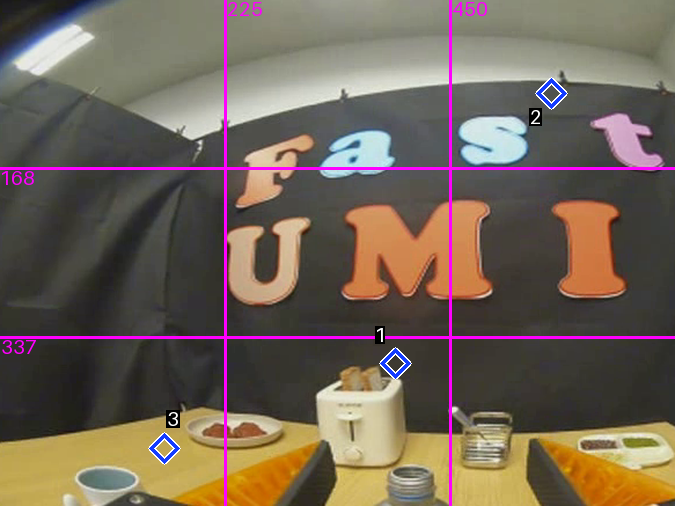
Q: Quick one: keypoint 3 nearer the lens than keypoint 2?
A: yep
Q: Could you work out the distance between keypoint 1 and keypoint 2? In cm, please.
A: 101.3
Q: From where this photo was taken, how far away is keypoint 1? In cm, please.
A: 87.0
